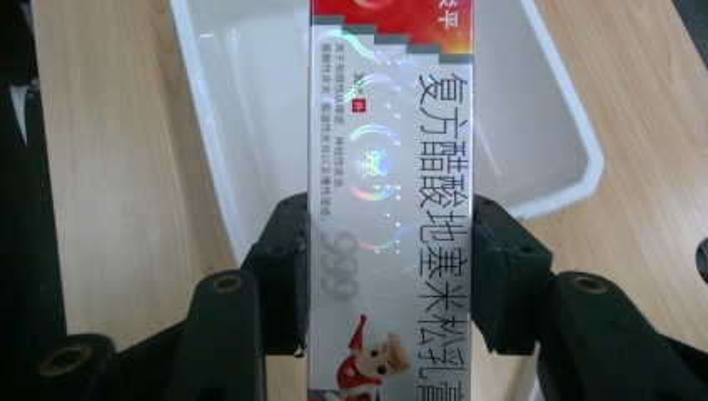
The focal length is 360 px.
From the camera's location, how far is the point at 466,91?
0.087 m

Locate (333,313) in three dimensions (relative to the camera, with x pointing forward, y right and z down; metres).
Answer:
(0.085, -0.005, 0.027)

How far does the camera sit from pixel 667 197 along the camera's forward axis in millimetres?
326

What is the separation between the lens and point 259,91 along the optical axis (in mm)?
298

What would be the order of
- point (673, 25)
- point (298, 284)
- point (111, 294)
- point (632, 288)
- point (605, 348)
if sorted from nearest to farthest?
point (605, 348) < point (298, 284) < point (111, 294) < point (632, 288) < point (673, 25)

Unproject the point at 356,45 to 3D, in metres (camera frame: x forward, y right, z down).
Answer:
(0.086, 0.001, -0.037)

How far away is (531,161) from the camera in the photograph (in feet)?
0.738

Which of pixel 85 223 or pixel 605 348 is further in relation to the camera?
pixel 85 223

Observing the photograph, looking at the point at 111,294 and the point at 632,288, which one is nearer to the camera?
the point at 111,294

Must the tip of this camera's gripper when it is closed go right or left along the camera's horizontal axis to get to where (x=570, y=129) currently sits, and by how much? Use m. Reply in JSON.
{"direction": "right", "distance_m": 0.103}

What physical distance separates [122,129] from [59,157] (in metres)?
0.049

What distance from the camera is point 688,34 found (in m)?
0.372

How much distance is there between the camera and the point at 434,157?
86mm

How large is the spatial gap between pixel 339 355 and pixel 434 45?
0.250 ft

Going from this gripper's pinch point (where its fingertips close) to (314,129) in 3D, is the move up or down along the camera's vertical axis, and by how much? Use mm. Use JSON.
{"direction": "up", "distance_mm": 23}

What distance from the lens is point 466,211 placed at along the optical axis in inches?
3.41

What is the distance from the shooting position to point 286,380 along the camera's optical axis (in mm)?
256

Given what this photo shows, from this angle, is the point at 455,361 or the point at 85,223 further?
the point at 85,223

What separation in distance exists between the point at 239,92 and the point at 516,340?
0.280 metres

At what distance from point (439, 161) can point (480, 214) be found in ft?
0.054

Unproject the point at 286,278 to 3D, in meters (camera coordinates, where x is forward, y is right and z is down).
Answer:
(0.072, -0.013, 0.016)

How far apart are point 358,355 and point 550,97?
18.0 centimetres

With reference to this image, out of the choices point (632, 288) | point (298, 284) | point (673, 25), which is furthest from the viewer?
point (673, 25)

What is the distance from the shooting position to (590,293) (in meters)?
0.064

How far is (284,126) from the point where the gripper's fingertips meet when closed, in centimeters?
20.4

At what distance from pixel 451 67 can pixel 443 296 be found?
54mm

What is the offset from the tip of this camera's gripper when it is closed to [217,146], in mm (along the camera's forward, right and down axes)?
(42, -67, -29)
